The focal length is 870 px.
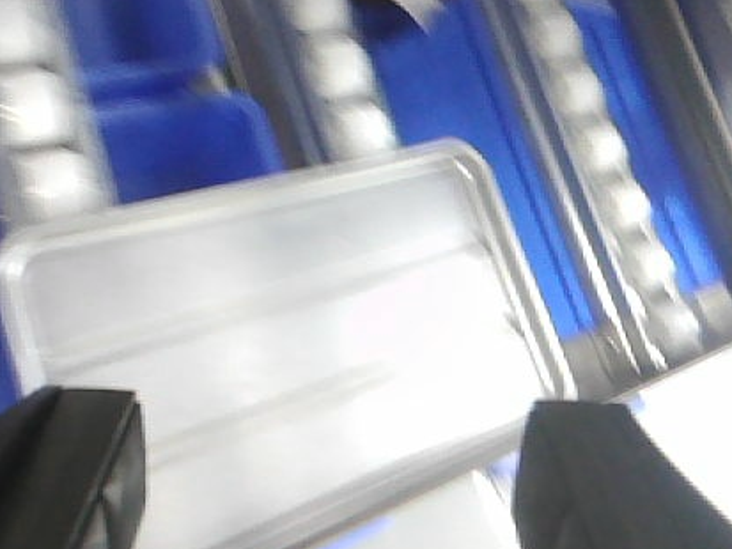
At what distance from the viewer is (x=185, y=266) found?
0.315 metres

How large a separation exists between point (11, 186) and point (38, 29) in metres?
0.076

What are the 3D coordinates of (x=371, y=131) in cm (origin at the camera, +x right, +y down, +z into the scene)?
(0.3, -7.1, 43.0)

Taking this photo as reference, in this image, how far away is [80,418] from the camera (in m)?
0.107

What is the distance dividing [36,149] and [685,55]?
1.399ft

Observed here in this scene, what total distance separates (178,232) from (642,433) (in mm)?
235

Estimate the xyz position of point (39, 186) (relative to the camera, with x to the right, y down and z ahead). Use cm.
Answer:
(-12.0, -3.2, 31.5)

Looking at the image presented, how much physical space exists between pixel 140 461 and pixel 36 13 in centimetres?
28.6

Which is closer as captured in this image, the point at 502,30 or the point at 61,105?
the point at 61,105

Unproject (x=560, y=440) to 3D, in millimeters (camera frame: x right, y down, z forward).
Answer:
(24, 20, 109)

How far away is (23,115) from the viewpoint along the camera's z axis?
32.9 centimetres

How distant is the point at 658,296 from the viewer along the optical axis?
1.621 feet

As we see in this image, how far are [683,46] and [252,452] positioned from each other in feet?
1.382

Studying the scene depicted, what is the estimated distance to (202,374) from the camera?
0.301 metres

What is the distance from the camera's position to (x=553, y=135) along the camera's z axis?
484 millimetres

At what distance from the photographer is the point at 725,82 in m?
0.565

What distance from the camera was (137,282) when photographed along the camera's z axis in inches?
11.94

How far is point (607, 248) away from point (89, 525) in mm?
432

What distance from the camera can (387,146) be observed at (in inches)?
16.69
